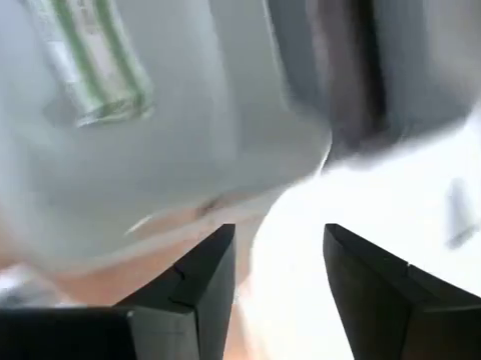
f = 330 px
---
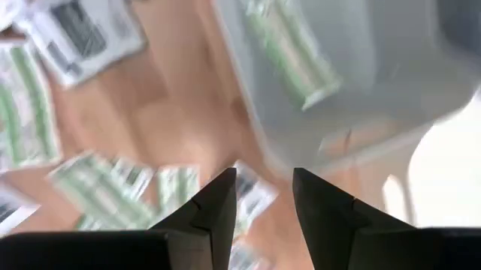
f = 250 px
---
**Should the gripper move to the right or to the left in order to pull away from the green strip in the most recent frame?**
right

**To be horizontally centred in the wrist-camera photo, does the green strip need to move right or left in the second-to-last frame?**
right

